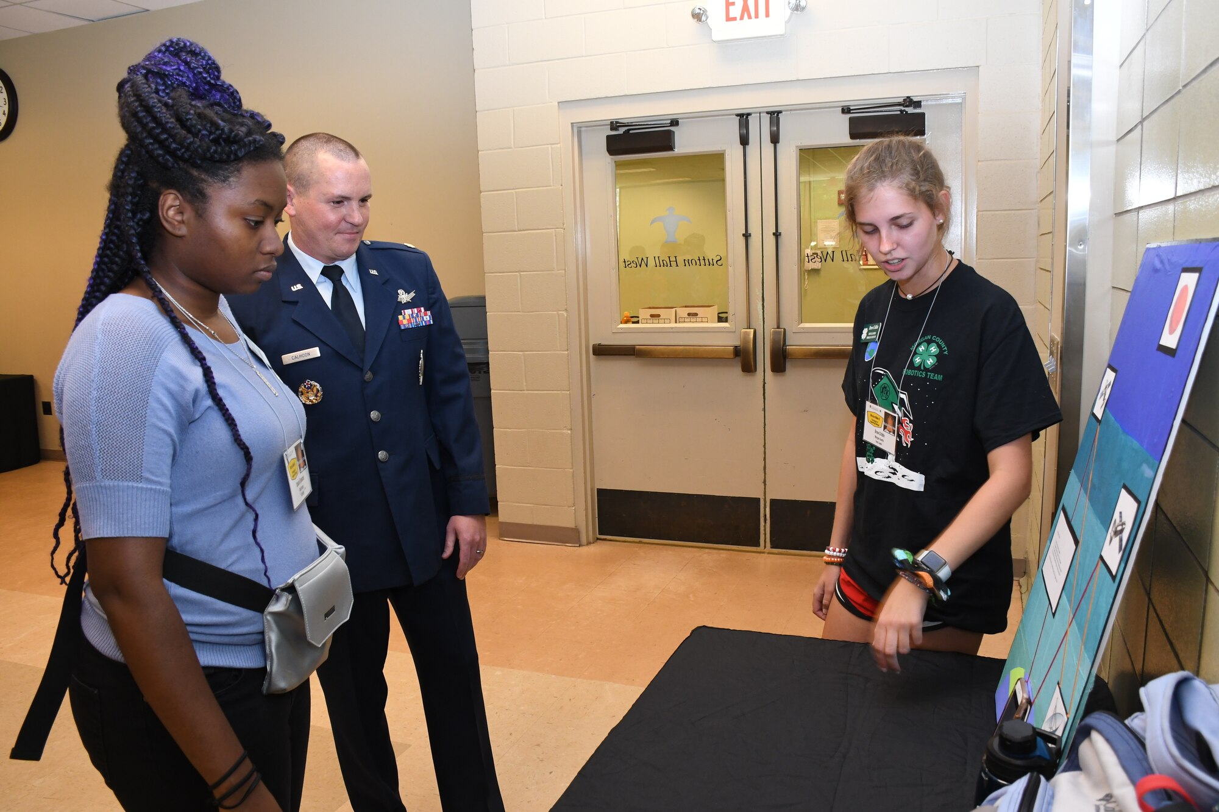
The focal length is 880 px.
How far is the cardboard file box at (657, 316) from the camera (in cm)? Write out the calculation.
Endpoints: (638, 315), (675, 315)
Actual size ≈ 17.9 cm
Size in pixels = 675 − 638 = 37 px
Depth = focal length × actual size / size in pixels = 880 × 17.9 / 37 = 425.7 cm
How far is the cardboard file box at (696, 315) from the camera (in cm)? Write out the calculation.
Endpoints: (675, 314), (717, 314)
Actual size ≈ 20.4 cm
Size in pixels = 717 − 675 = 42 px
Depth = focal length × actual size / size in pixels = 880 × 20.4 / 42 = 427.4 cm
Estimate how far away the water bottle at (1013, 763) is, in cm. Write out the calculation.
Endpoints: (976, 804), (1047, 737)
Actual size ≈ 9.5 cm
Size in pixels = √((1047 − 976)² + (804 − 737)²) = 98 px
Depth = focal length × actual size / size in pixels = 880 × 9.5 / 98 = 85.3 cm
